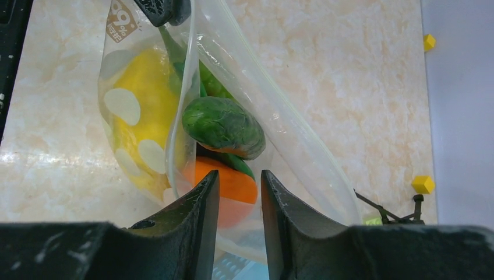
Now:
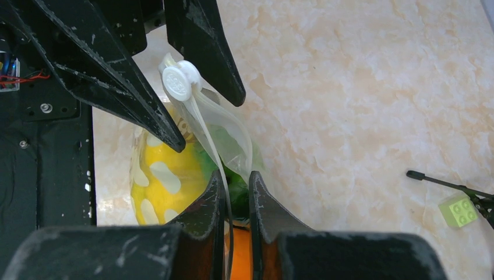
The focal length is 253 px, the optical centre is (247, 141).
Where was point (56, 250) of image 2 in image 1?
on the gripper
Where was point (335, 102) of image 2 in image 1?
[298, 104]
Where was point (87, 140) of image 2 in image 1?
[11, 56]
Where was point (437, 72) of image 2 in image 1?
[383, 106]
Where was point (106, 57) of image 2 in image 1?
moved
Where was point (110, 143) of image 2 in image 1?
[43, 70]
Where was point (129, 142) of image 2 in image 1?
[69, 76]
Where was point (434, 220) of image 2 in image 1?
hidden
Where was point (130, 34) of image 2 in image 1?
moved
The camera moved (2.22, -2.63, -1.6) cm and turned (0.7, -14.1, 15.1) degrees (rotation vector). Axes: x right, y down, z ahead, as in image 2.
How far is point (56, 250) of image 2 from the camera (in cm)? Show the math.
In image 1: it moves with the camera, so can't triangulate
Estimated depth ≈ 3.1 cm
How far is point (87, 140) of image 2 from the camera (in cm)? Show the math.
In image 1: (11, 56)
Lens distortion: small
With the camera's turn undone = (11, 56) rotated by (-0.7, 14.1, -15.1) degrees = (97, 120)
Parallax in y = 120 - 140 = -20 px
Pixels from centre = 120 - 141 = -21 px
Depth = (focal length × move down - pixels from centre × move ahead) / parallax = (253 × (-2.63) - (-21) × (-1.6)) / (-20) = (-665.39 - 33.6) / (-20) = -698.99 / (-20) = 34.9 cm
